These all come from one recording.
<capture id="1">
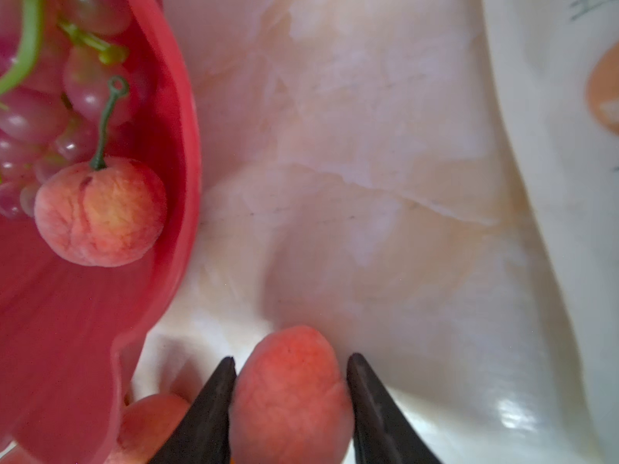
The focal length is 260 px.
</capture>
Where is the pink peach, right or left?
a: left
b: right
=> a
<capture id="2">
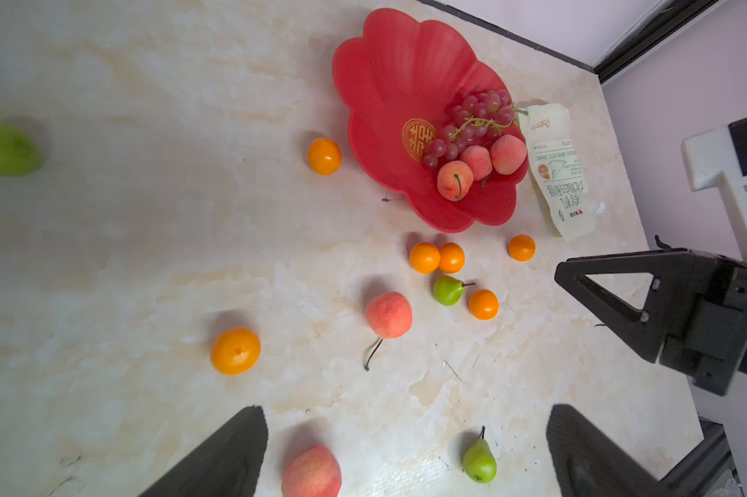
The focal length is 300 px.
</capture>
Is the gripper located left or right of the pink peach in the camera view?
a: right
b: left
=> b
